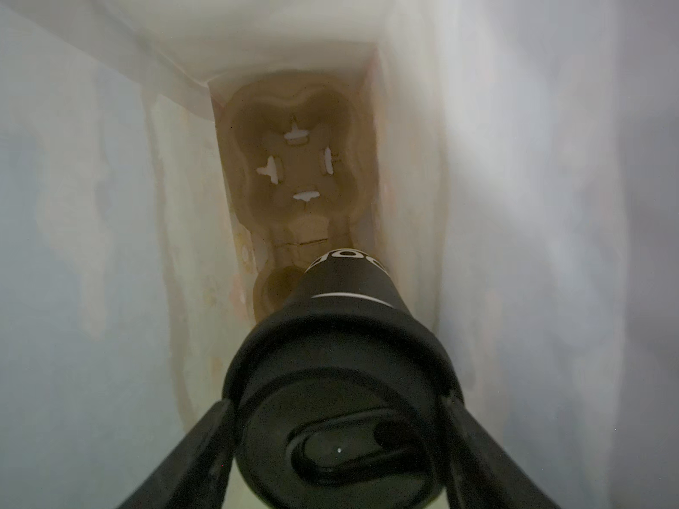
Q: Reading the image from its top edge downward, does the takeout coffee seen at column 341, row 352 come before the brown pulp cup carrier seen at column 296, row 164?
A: no
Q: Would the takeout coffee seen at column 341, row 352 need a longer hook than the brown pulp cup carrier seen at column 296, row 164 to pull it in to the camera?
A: no
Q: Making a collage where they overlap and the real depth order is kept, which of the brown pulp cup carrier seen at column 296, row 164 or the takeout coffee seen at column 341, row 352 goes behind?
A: the brown pulp cup carrier
